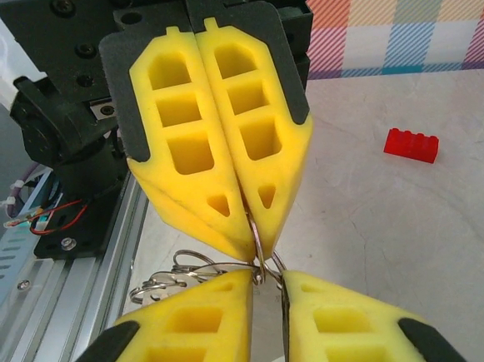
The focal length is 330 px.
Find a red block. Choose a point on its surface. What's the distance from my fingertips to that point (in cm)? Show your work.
Where the fingertips would meet: pixel (268, 286), depth ≈ 9.3 cm
Red block: pixel (421, 147), depth ≈ 41.8 cm
Forward = object depth − fingertip depth = 41.8 − 9.3 = 32.5 cm
Right of the fingertips ≈ 20.2 cm
Down from the fingertips ≈ -5.5 cm
Distance = √(forward² + right² + down²) = √(32.5² + 20.2² + (-5.5)²) = 38.7 cm
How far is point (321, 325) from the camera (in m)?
0.070
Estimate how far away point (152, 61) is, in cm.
8.9
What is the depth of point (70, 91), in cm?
11.8
